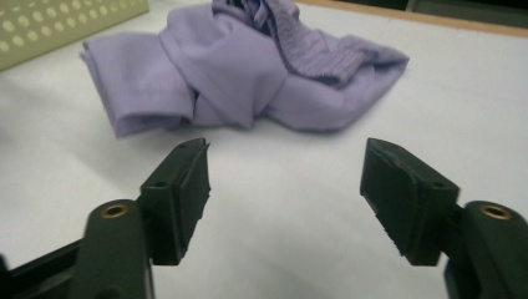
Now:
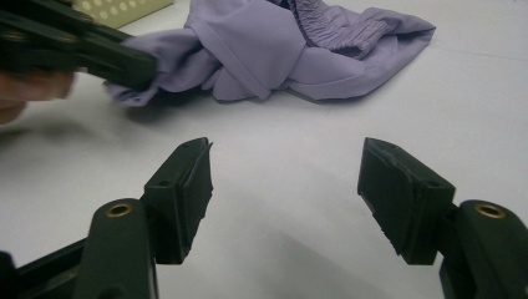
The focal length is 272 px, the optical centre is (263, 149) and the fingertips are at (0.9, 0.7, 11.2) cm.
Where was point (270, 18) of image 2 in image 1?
[250, 43]
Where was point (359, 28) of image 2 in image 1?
[338, 56]
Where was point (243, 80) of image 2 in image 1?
[222, 107]
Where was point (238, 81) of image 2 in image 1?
[216, 109]
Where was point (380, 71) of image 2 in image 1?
[357, 103]
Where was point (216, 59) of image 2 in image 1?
[194, 85]
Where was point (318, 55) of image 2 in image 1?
[298, 85]
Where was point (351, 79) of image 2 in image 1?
[330, 110]
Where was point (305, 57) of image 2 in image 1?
[287, 88]
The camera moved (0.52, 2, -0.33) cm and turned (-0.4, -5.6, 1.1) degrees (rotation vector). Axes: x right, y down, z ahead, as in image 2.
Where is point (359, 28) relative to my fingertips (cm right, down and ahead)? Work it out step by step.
Match in image 1: (338, 56)
Lens distortion: small
Corrected for the turn = (338, 56) rotated by (0.4, 5.6, -1.1) degrees = (366, 49)
Shift in y = 49 - 28 = 21 px
Pixels from centre = 49 - 149 = -100 px
Depth = (focal length * move down - pixels from centre * move ahead) / shift = (272 * 2 - (-100) * (-0.33)) / 21 = (544 - 33) / 21 = 511 / 21 = 24.3 cm
Right of the camera = (x - centre x) * depth / focal length = (359 - 263) * 24.3 / 272 = 8.6 cm
Down from the camera = (y - centre y) * depth / focal length = (28 - 149) * 24.3 / 272 = -10.8 cm
From the fingertips = (right, down, depth) - fingertips = (8.6, -10.8, 24.3) - (0.9, 0.7, 11.2) = (7.7, -11.5, 13.1) cm
Between the fingers? no
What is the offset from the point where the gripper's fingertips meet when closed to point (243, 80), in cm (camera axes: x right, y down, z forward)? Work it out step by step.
Match in image 1: (222, 107)
Lens distortion: small
Corrected for the turn = (222, 107) rotated by (0.4, 5.6, -1.1) degrees = (248, 106)
Shift in y = 106 - 80 = 26 px
Pixels from centre = 106 - 149 = -43 px
Depth = (focal length * move down - pixels from centre * move ahead) / shift = (272 * 2 - (-43) * (-0.33)) / 26 = (544 - 14.19) / 26 = 529.81 / 26 = 20.4 cm
Right of the camera = (x - centre x) * depth / focal length = (243 - 263) * 20.4 / 272 = -1.5 cm
Down from the camera = (y - centre y) * depth / focal length = (80 - 149) * 20.4 / 272 = -5.2 cm
From the fingertips = (right, down, depth) - fingertips = (-1.5, -5.2, 20.4) - (0.9, 0.7, 11.2) = (-2.4, -5.9, 9.2) cm
Between the fingers? no
